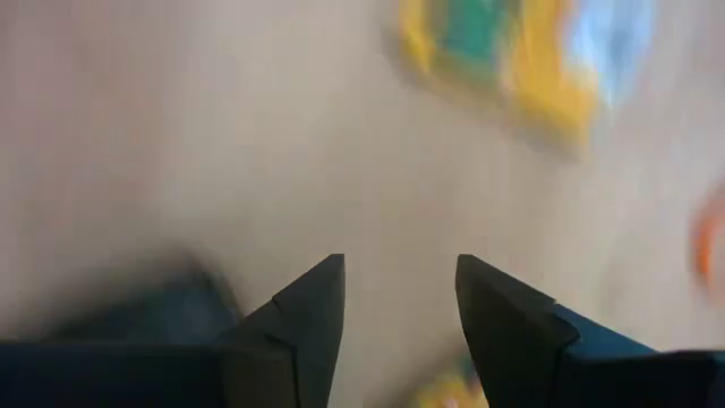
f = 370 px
1. Compute the norm of the vector from the surface at (238, 164) to the surface at (707, 115).
(A) 24.3 cm
(B) 47.2 cm
(C) 91.9 cm
(A)
2. Which is closer: the surface at (707, 115), the surface at (238, 164)?
(A) the surface at (238, 164)
(B) the surface at (707, 115)
(A)
3. Could you work out the distance between the surface at (564, 94) and the surface at (17, 323)?
(A) 26.8 cm
(B) 42.8 cm
(A)
4. If you stretched a string from the surface at (197, 270) straight to the surface at (675, 39), how long would it be?
(A) 2.8 cm
(B) 12.4 cm
(C) 5.9 cm
(D) 26.2 cm
(D)
5. How much distance separates the camera from the surface at (496, 290)?
(A) 5.0 cm
(B) 8.0 cm
(B)
6. Could you estimate how far the surface at (17, 323) is from the camera?
(A) 16.2 cm
(B) 8.7 cm
(A)
7. Can you tell how far the surface at (564, 94) is from the camera?
(A) 64.9 cm
(B) 16.9 cm
(C) 33.1 cm
(B)
